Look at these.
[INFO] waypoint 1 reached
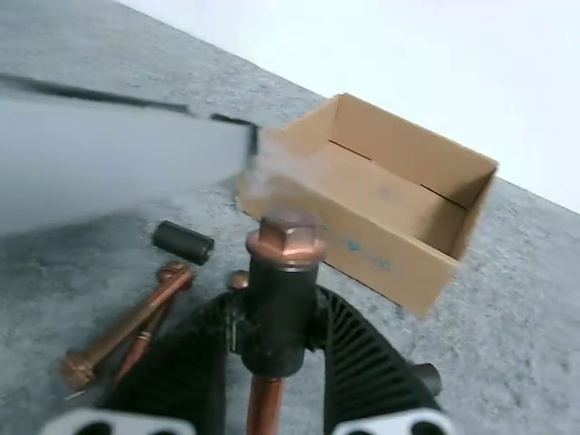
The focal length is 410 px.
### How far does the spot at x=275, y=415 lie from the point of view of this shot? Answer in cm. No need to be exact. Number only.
12

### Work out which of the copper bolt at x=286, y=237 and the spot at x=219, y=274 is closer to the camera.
copper bolt at x=286, y=237

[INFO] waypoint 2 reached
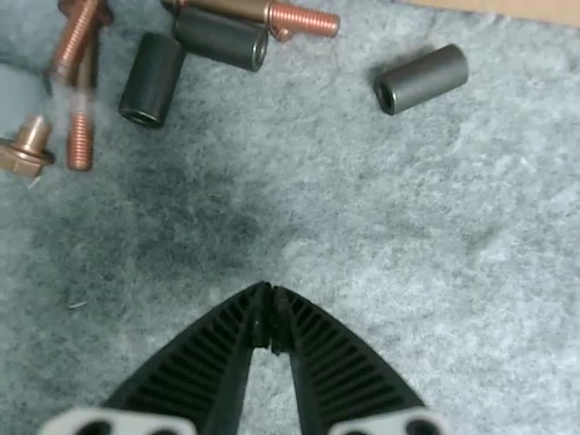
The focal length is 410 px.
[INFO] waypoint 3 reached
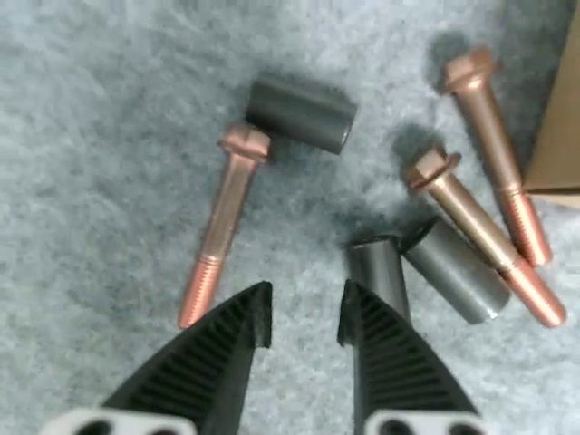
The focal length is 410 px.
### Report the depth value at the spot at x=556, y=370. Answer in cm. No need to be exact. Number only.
14

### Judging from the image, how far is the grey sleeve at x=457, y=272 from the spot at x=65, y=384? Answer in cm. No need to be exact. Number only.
15

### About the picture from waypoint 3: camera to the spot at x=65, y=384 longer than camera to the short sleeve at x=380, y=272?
yes

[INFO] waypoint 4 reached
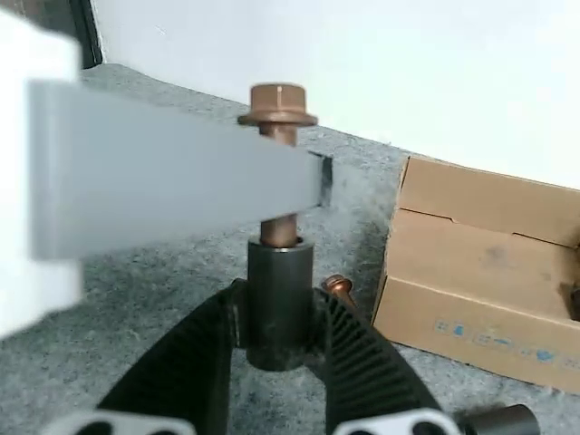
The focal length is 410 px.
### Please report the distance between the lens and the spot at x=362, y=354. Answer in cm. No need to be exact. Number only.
9

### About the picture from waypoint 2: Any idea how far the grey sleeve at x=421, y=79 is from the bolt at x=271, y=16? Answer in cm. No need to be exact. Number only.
6

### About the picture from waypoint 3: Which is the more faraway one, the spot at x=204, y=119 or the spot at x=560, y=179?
spot at x=204, y=119

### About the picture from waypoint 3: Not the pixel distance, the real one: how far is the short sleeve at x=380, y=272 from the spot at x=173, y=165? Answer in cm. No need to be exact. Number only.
8

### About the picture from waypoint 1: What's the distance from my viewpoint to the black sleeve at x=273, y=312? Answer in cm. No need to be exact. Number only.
10

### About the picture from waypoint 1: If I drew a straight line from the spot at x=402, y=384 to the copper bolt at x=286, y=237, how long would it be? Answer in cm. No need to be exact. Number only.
4

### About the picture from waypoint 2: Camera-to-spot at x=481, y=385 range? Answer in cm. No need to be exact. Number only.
16

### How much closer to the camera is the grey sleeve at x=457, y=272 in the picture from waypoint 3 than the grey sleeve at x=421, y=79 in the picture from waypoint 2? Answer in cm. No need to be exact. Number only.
3

